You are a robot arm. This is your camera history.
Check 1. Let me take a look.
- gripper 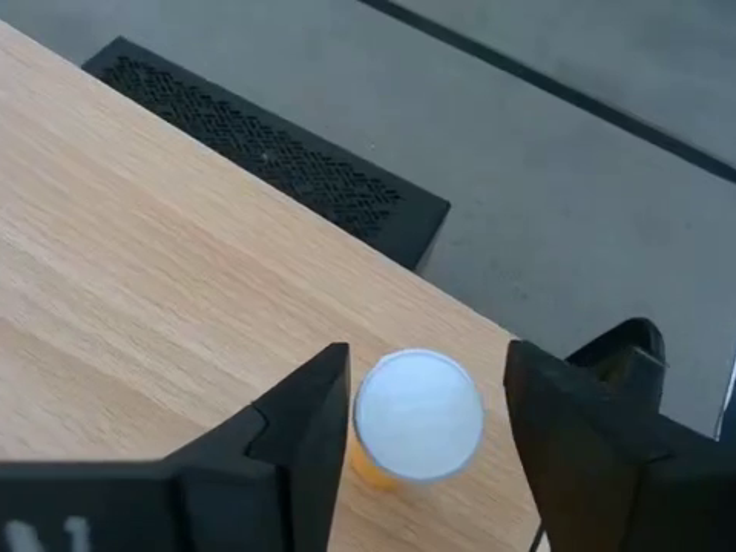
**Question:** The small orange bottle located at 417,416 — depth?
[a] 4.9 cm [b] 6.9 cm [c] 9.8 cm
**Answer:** [c]

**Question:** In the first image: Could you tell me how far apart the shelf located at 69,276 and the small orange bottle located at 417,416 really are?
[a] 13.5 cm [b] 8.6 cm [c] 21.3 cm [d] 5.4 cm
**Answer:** [a]

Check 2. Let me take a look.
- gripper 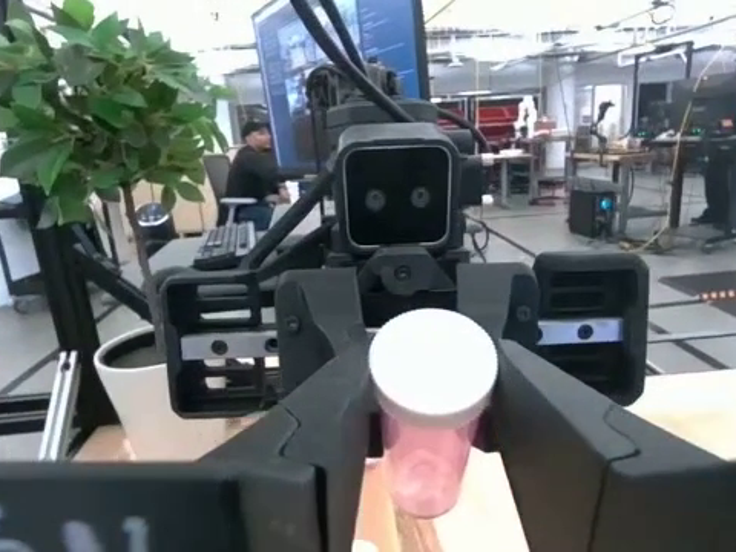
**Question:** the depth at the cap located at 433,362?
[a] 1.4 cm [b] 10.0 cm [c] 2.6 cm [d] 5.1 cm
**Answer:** [b]

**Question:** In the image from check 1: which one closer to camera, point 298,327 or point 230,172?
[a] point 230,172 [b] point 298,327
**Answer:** [b]

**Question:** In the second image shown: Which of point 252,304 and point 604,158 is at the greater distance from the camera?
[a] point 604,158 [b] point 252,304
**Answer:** [a]

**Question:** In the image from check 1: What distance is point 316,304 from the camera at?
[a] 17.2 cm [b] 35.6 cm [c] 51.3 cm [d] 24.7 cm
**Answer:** [a]

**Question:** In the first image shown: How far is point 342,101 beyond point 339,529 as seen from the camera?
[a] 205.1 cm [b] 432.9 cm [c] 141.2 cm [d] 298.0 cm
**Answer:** [c]

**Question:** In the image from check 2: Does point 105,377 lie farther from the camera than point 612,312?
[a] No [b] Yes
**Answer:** [b]

